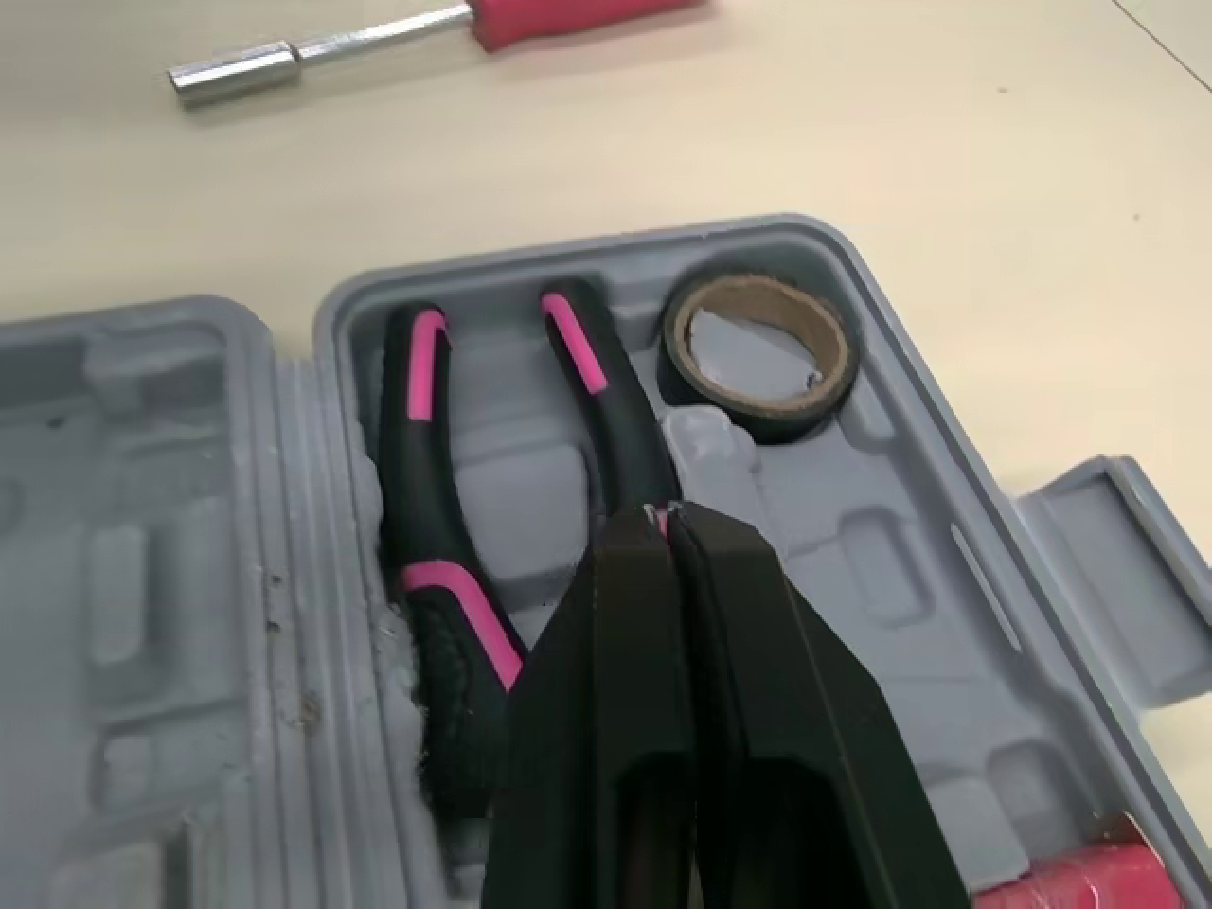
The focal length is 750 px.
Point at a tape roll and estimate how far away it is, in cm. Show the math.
Location: (733, 294)
Opposite edges: (664, 315), (845, 394)
Size in pixels = sqrt((845 - 664)**2 + (394 - 315)**2) = 197 px
True size ~ 4.1 cm
Depth = focal length * true size / size in pixels = 750 * 4.1 / 197 = 15.6 cm
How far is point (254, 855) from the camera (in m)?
0.102
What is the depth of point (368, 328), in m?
0.152
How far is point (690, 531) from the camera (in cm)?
8.3
